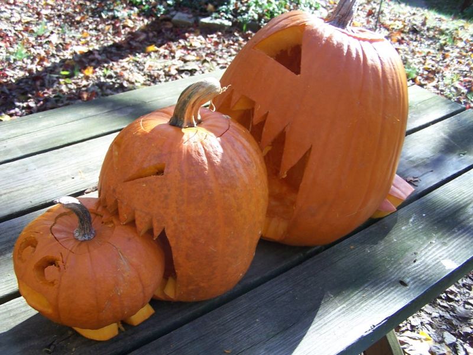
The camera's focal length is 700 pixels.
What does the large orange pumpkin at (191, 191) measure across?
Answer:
Approx. 0.266 m.
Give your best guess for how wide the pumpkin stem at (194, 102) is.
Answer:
Approx. 0.033 m.
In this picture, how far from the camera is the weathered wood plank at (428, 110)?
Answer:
Approx. 1.631 m.
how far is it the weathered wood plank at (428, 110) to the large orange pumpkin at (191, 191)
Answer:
Approx. 0.873 m.
